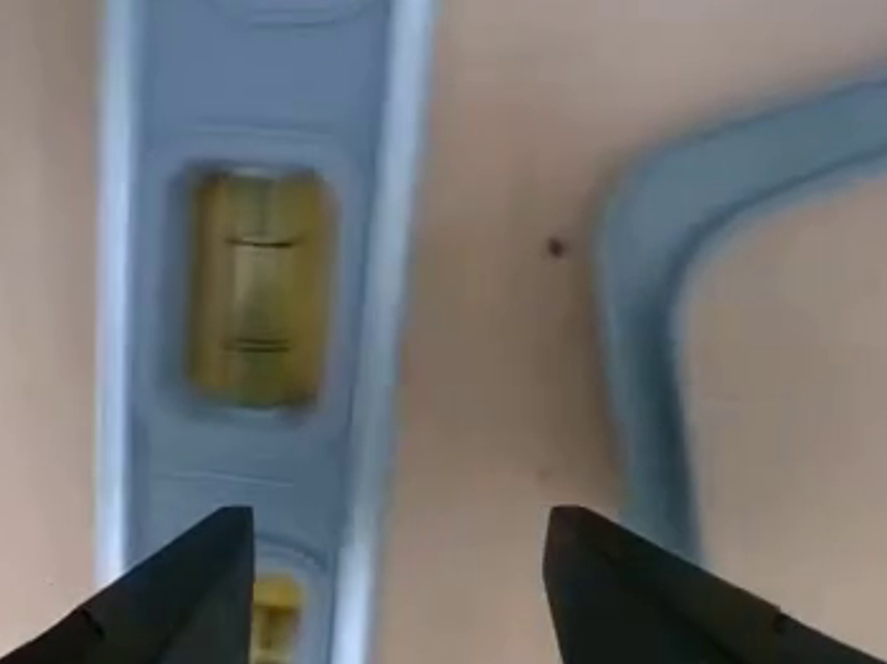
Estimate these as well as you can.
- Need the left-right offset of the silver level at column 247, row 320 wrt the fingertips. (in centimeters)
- left by 2.3cm
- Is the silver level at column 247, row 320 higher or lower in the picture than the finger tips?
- higher
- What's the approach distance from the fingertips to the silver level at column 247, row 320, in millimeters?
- 12mm
